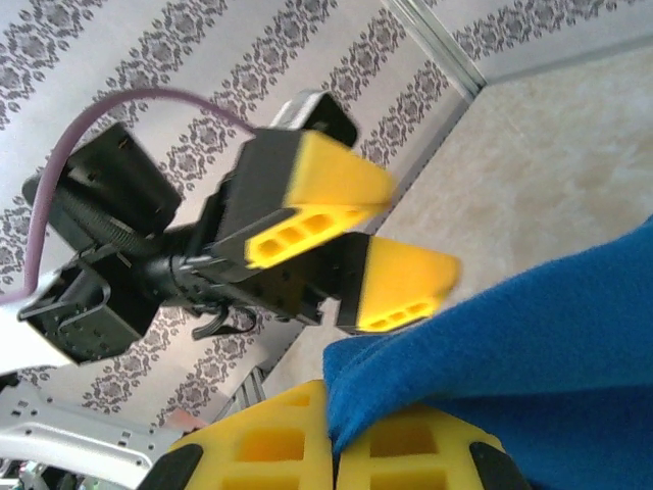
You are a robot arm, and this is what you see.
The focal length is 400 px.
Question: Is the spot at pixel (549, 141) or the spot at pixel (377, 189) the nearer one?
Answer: the spot at pixel (377, 189)

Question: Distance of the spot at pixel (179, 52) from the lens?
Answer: approx. 657 millimetres

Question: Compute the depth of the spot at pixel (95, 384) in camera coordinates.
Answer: approx. 723 millimetres

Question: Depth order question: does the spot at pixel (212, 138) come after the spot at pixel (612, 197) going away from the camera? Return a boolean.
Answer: true

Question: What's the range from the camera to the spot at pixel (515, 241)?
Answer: approx. 466 millimetres

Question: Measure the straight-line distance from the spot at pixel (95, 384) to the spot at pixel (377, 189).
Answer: approx. 770 millimetres

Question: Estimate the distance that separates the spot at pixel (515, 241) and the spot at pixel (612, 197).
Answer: approx. 104 millimetres

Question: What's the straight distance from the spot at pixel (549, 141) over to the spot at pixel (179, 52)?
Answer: approx. 583 millimetres

